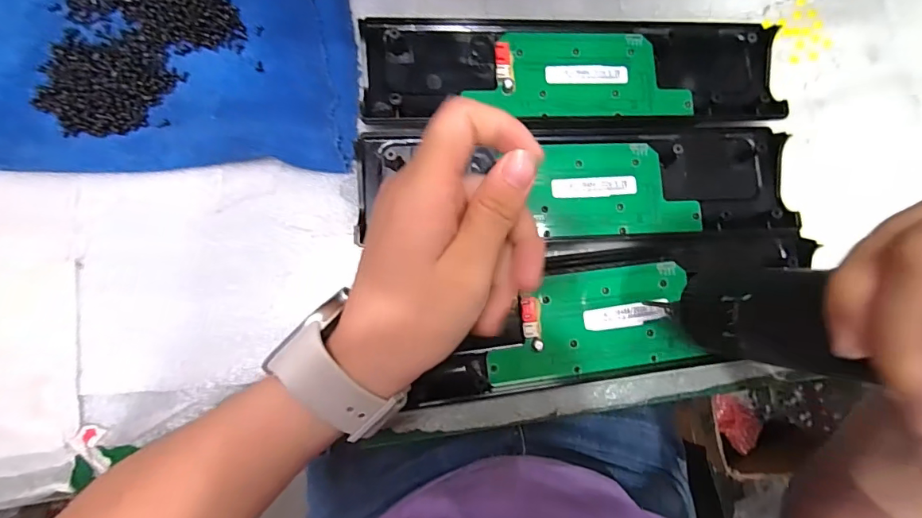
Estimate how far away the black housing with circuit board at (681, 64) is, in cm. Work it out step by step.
Edges: (366, 70), (769, 70)
Real size: about 23.9 cm
Apparent size = 769 - 366 = 403 px
Focal length: about 470 px
Depth = focal length * real size / apparent size = 470 * 23.9 / 403 = 27.9 cm
